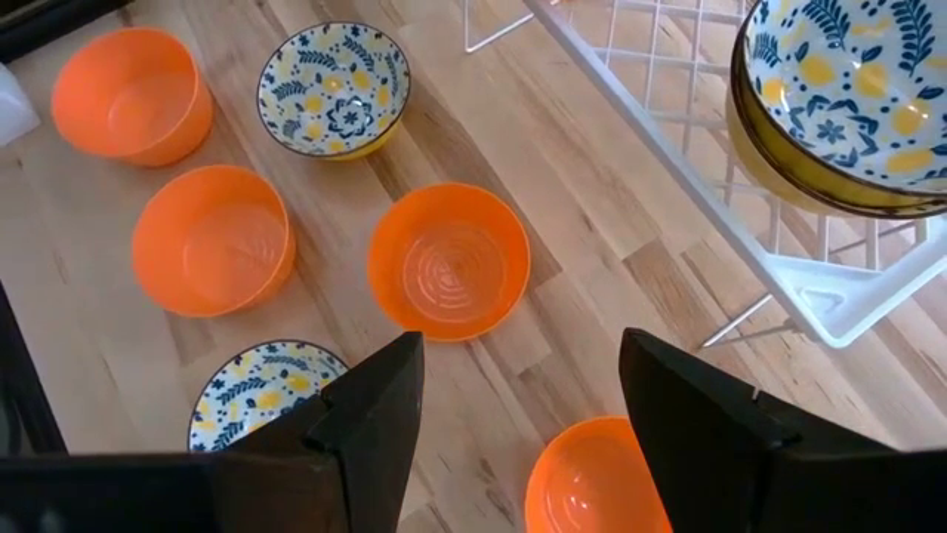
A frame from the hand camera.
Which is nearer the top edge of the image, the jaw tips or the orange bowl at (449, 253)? The orange bowl at (449, 253).
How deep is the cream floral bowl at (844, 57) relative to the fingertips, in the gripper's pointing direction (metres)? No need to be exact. About 0.16 metres.
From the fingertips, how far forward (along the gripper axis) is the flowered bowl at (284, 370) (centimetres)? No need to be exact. About 22 centimetres.
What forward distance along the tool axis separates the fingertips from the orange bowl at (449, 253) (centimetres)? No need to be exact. About 28 centimetres.
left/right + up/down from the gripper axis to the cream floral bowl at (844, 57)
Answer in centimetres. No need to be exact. 17 centimetres right, 7 centimetres up.
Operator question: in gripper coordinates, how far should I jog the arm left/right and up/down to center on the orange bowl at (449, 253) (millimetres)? 40 millimetres left, 73 millimetres down.
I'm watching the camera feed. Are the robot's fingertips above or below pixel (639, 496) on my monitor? Above.
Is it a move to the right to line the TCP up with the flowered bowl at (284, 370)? No.
